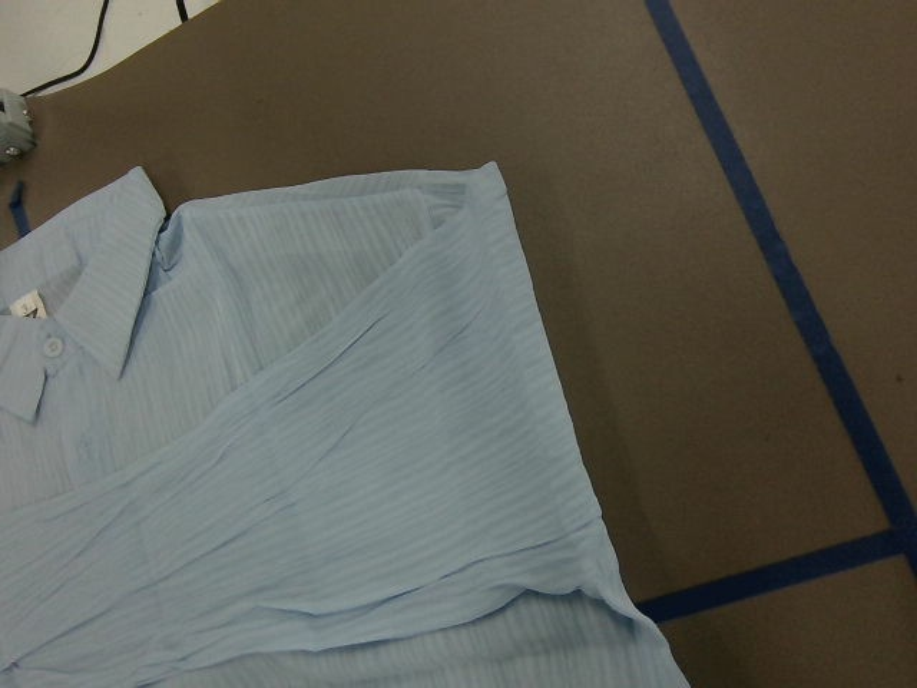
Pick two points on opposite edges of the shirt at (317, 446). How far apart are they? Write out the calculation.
Actual span ≈ 23.6 cm
Edges: (299, 188), (331, 647)
Span in the image = √((331 - 299)² + (647 - 188)²) = 460 px
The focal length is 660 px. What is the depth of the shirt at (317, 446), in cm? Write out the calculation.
Distance from the camera = focal length × actual span / span in the image = 660 × 23.6 / 460 = 33.9 cm
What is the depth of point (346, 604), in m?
0.31
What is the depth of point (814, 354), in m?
0.28
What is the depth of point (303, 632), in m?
0.31
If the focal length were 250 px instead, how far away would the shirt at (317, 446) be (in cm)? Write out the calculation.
Distance from the camera = focal length × actual span / span in the image = 250 × 23.6 / 460 = 12.8 cm
